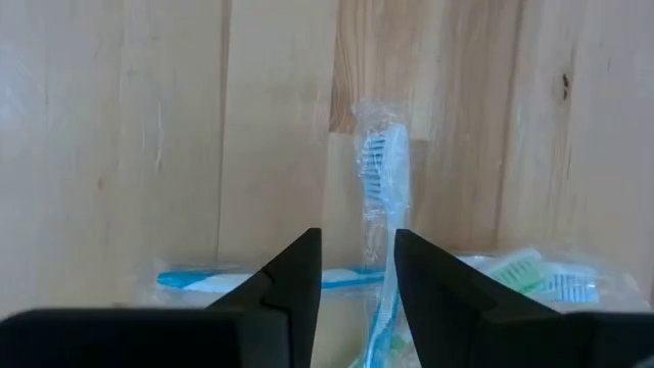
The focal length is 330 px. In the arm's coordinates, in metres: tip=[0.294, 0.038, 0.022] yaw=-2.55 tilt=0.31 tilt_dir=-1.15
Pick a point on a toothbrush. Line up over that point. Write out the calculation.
Toothbrush: pixel (384, 151)
Spot straight below the gripper: (347, 223)
Offset right in the picture: about 0.016 m
Offset up in the picture: about 0.030 m
Picture right, in the arm's axes = (cos(yaw), sin(yaw)) = (cos(-2.55), sin(-2.55)) = (-0.830, -0.558)
Picture up, in the arm's axes = (-sin(yaw), cos(yaw)) = (0.558, -0.830)
Move = offset right * picture right + offset up * picture up = 0.016 * (-0.830, -0.558) + 0.030 * (0.558, -0.830) = (0.003, -0.034) m
New position = tip + move = (0.294, 0.038) + (0.003, -0.034) = (0.297, 0.004) m
Distance to move = sqrt(0.003^2 + (-0.034)^2) = 0.034 m
Already lined up (within 0.02 m)? 0.034 >= 0.02, so no
